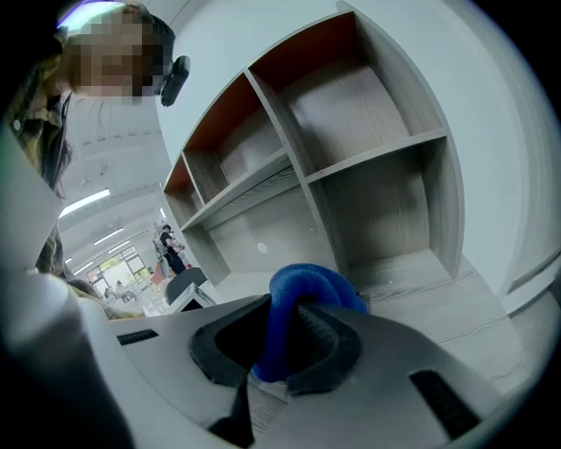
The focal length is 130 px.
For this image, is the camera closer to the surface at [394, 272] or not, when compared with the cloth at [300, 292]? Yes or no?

no

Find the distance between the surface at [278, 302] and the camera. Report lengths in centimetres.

8.7 cm

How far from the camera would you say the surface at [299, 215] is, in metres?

0.398 m

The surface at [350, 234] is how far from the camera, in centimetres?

34.7 cm

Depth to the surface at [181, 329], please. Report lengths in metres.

0.044 m

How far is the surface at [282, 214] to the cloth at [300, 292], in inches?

13.6 in

